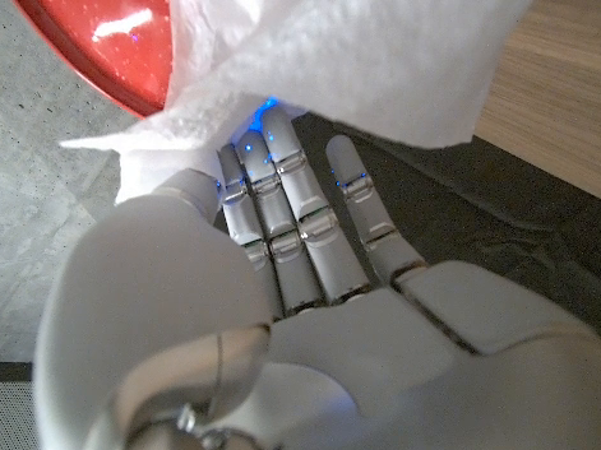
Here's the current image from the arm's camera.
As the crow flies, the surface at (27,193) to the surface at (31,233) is 14 cm.
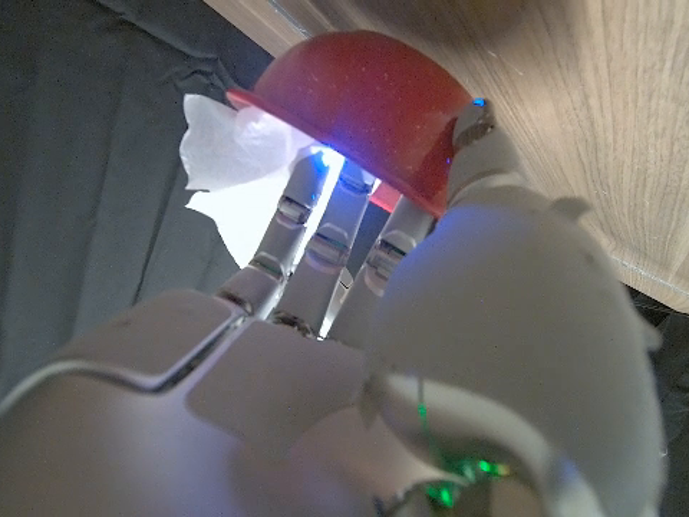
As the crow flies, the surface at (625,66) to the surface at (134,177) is 63 cm.
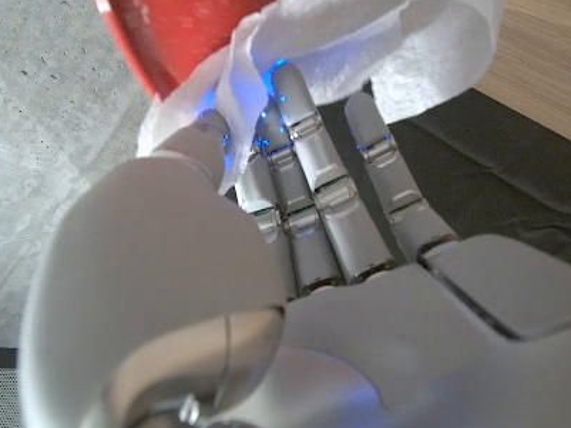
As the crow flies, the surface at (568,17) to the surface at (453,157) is 21 cm.
